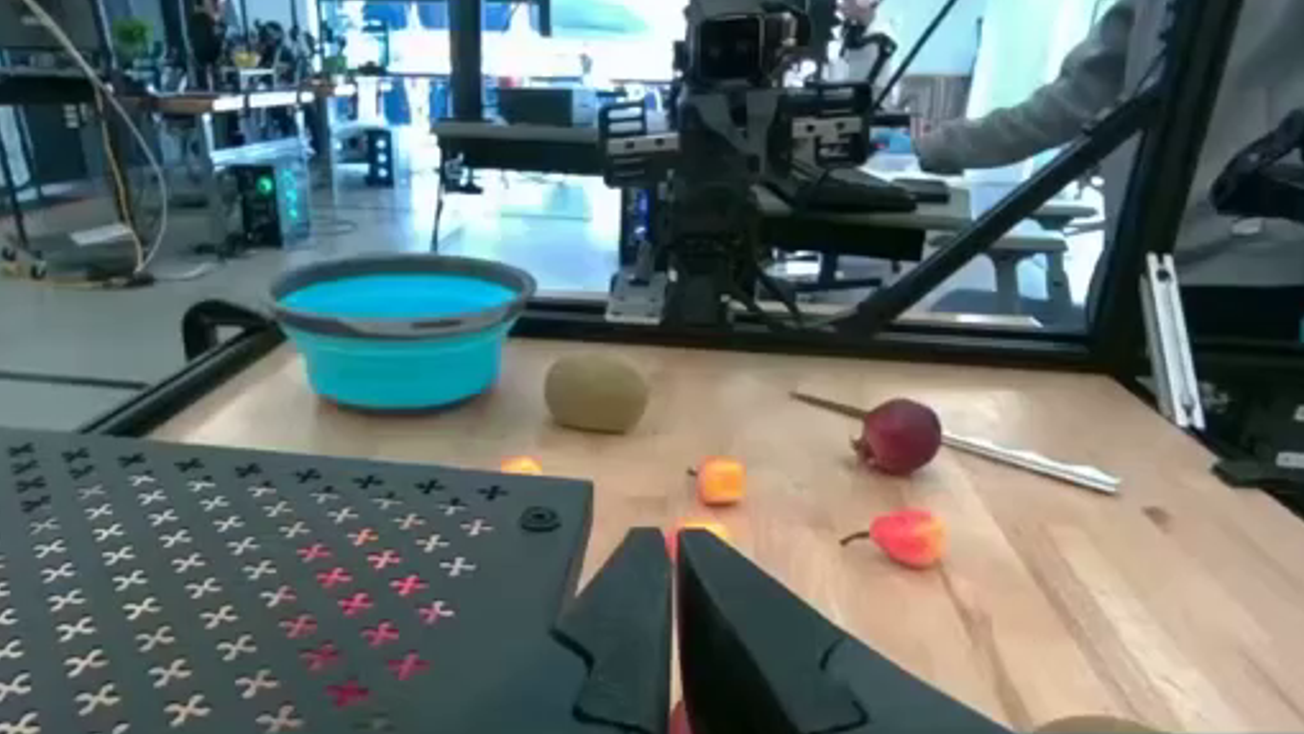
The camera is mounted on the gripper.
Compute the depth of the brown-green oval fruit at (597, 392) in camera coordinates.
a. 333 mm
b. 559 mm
b.
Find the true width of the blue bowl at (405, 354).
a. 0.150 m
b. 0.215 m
a.
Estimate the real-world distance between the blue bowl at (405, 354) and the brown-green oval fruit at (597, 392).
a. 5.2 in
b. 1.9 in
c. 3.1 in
a.
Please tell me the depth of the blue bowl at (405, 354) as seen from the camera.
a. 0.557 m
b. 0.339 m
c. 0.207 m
a.
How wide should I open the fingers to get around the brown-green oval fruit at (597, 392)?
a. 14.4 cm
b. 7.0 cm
b.
